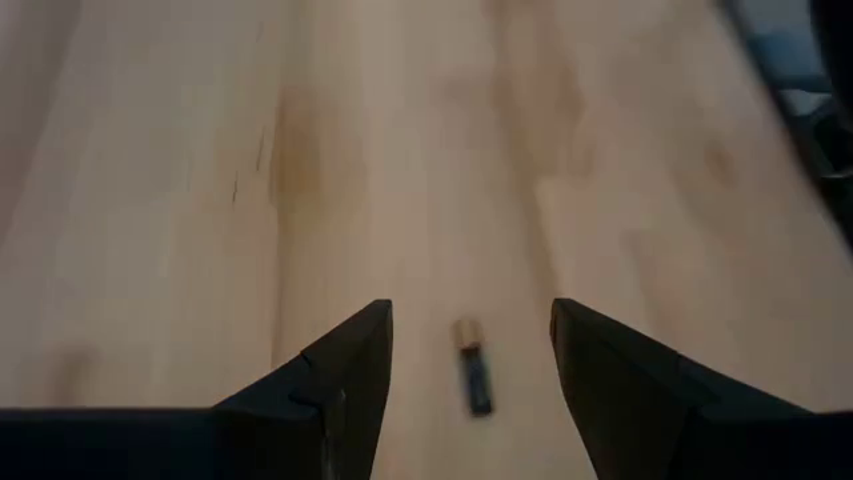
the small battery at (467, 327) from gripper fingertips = 93mm.
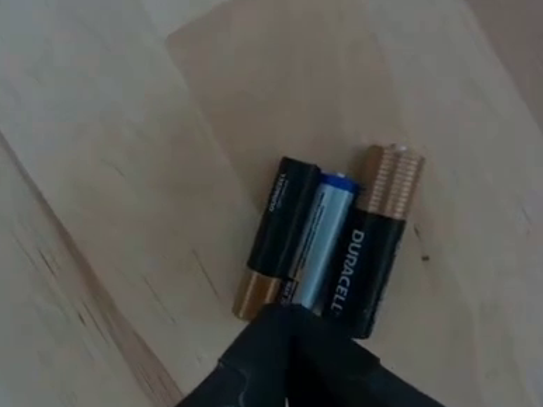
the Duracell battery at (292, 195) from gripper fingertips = 31mm.
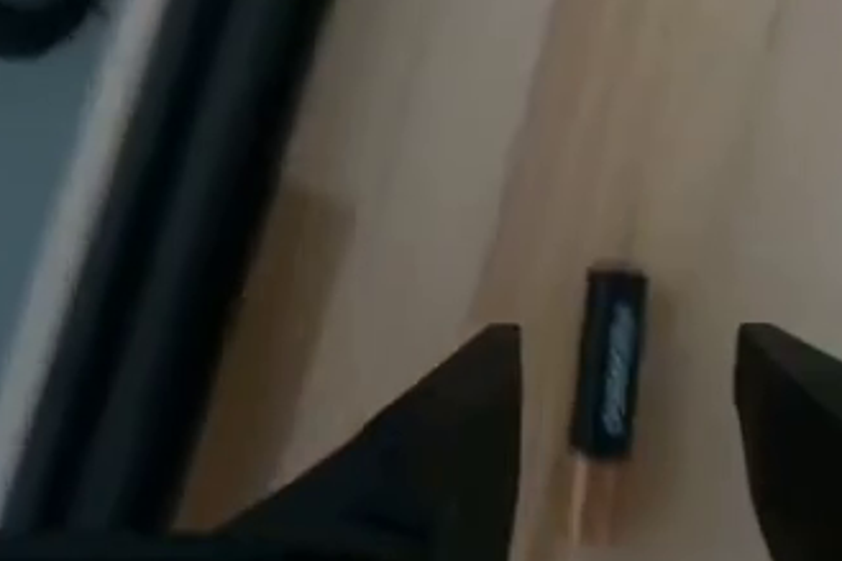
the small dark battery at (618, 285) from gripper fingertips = 19mm.
